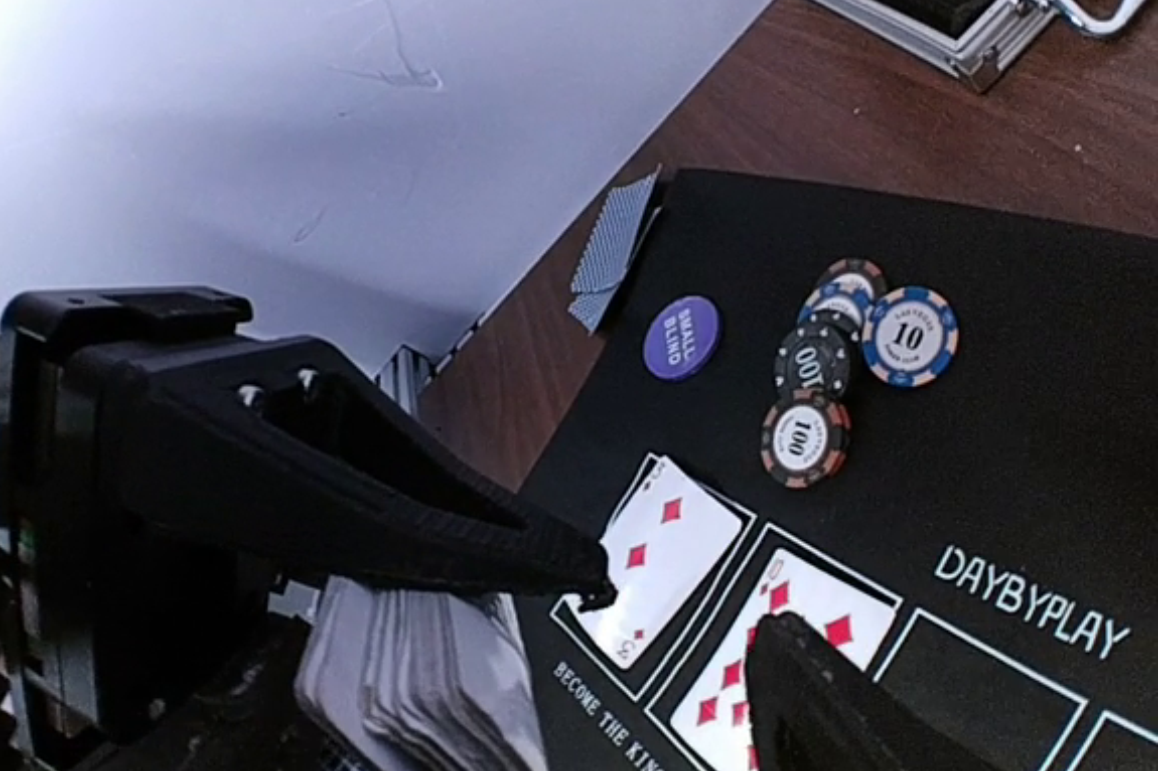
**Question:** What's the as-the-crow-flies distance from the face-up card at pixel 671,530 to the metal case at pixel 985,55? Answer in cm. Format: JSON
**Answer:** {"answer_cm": 25.8}

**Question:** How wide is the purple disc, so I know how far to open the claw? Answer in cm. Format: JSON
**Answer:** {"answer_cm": 4.5}

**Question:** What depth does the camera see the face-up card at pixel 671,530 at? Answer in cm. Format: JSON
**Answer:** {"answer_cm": 28.2}

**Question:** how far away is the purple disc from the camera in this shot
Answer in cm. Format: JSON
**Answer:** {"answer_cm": 34.0}

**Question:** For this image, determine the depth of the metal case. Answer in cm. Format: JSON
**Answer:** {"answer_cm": 24.9}

